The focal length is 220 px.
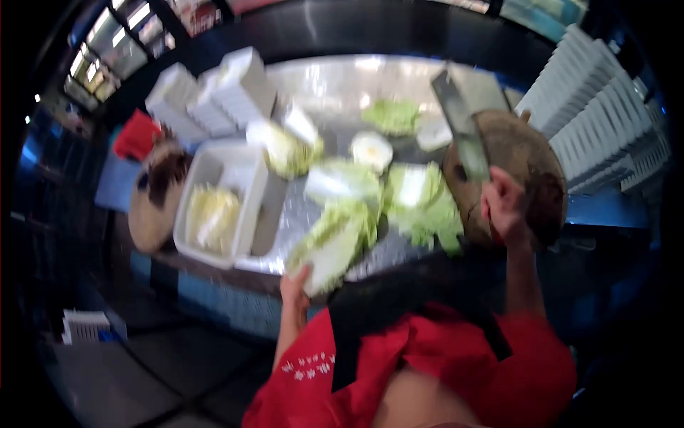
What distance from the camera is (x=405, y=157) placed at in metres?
0.597

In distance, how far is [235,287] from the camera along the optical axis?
1.361 m

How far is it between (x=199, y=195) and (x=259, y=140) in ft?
0.753

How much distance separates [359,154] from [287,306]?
41.4cm

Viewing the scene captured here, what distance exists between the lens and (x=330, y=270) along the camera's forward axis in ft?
1.677

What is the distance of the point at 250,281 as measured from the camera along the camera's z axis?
138.0 centimetres

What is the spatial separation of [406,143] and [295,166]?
1.070 feet

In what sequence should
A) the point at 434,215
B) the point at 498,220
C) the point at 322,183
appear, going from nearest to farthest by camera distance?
1. the point at 498,220
2. the point at 434,215
3. the point at 322,183

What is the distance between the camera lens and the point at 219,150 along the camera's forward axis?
2.401 ft

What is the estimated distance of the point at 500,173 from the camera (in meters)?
0.274

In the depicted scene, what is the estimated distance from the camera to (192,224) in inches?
19.79

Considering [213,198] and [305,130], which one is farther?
[305,130]

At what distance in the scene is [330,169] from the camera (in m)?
0.593

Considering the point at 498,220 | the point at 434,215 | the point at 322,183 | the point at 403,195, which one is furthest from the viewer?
the point at 322,183

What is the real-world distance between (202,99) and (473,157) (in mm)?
793

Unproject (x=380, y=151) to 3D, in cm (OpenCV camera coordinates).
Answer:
(10.3, -16.0, 56.5)

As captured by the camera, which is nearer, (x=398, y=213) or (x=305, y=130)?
(x=398, y=213)

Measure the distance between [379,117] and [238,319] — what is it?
1.461 m

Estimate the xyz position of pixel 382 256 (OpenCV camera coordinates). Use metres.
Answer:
(0.101, 0.115, 0.540)

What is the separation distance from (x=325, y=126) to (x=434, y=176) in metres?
0.359

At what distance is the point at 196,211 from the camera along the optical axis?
0.508 metres

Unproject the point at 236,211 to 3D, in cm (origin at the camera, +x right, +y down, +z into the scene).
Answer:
(-28.3, 0.1, 54.0)

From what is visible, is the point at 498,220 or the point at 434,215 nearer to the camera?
the point at 498,220
